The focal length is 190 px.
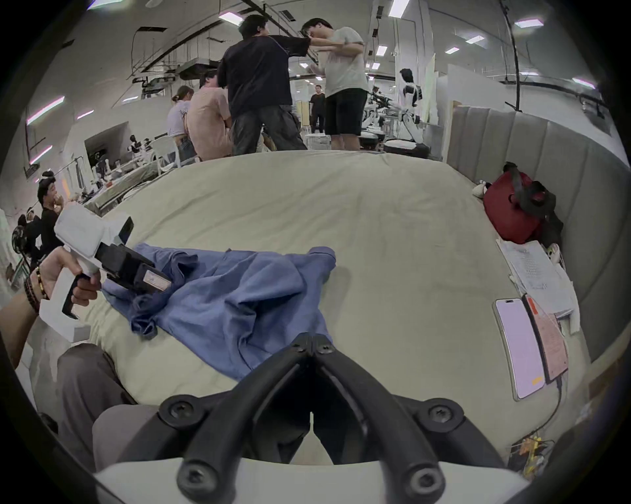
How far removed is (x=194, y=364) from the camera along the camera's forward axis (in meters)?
0.157

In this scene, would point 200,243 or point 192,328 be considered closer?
point 192,328

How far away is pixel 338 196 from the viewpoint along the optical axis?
0.442 m

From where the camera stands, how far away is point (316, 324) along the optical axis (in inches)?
7.48

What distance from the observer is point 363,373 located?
0.216 ft

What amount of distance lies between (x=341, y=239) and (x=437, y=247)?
0.175m

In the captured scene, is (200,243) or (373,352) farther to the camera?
(200,243)

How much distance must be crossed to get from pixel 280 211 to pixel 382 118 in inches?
145.36

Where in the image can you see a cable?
[559, 385]

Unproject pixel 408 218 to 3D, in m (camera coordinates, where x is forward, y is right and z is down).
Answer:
(0.359, 0.196, -0.071)

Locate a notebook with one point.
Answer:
(545, 337)

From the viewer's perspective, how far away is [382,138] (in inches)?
123.09

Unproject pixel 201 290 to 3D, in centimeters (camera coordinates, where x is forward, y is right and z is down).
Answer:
(20.5, -14.4, 4.9)

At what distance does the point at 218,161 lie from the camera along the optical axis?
943 millimetres

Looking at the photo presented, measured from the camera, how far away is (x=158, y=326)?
184mm

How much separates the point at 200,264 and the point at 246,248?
0.081 metres

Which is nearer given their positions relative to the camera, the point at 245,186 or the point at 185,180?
the point at 245,186

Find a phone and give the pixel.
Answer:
[518,345]

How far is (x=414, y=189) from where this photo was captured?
0.481 metres

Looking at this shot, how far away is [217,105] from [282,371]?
1784 millimetres

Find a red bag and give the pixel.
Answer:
(512, 208)

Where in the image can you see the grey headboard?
[545,150]
